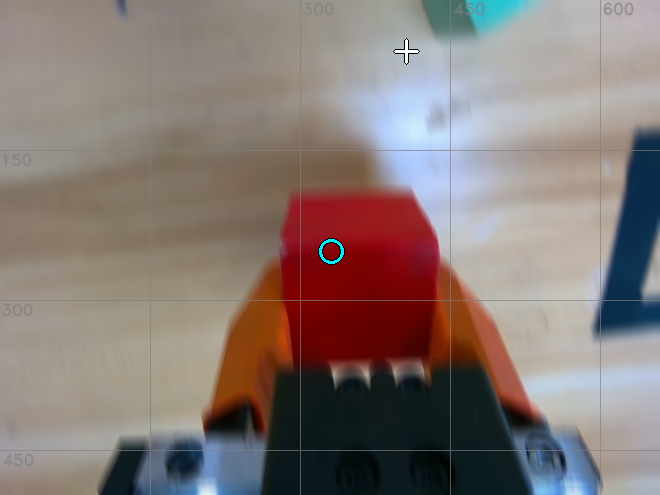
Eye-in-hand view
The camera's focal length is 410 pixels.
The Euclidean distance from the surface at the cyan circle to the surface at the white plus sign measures nine centimetres.
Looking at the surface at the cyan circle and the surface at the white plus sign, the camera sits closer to the surface at the cyan circle.
